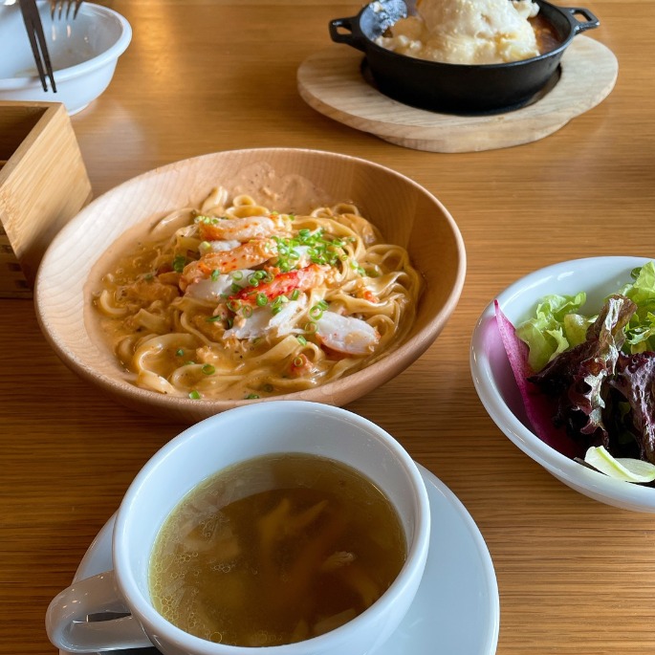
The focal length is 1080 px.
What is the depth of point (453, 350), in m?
0.547
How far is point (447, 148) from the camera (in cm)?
70.3
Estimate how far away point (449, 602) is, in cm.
40.8
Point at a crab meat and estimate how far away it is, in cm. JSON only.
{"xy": [228, 261], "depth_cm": 55.1}
